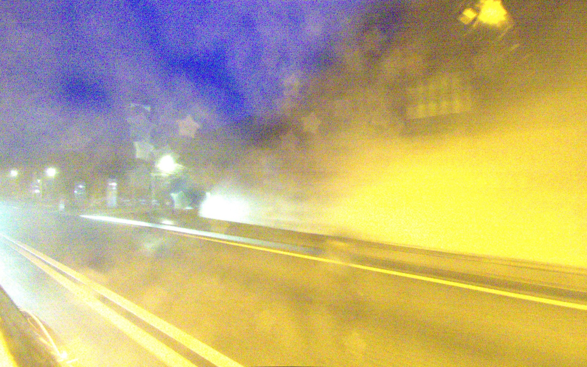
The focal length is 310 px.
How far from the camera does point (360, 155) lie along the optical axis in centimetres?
757

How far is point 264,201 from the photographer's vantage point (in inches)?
402

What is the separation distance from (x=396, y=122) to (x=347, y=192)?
2.07 meters

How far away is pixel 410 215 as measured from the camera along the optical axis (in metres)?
6.56

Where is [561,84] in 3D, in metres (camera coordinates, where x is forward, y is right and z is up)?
(4.92, 4.39, 1.54)

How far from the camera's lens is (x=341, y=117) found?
789 cm

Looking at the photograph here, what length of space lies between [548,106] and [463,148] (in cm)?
138

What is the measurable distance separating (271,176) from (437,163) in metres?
5.22

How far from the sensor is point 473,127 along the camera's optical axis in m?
5.78

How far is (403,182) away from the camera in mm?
6781

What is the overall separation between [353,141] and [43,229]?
11266 millimetres

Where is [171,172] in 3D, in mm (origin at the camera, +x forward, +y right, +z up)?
(45205, -17465, 1376)

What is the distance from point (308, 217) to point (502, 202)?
4629 mm

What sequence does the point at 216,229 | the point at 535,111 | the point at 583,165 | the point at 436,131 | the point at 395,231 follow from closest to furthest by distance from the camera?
the point at 583,165
the point at 535,111
the point at 436,131
the point at 395,231
the point at 216,229

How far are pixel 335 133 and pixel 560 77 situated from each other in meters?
4.46

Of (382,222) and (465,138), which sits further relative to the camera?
(382,222)

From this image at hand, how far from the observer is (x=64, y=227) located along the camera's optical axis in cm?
1164

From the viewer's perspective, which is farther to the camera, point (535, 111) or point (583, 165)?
point (535, 111)

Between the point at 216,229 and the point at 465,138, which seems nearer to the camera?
the point at 465,138

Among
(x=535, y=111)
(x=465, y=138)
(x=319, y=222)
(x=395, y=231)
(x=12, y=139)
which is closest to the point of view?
(x=12, y=139)

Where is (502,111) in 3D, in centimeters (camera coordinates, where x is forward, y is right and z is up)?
(546, 382, 123)

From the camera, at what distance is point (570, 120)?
4.88 metres

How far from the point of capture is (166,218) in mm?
13184
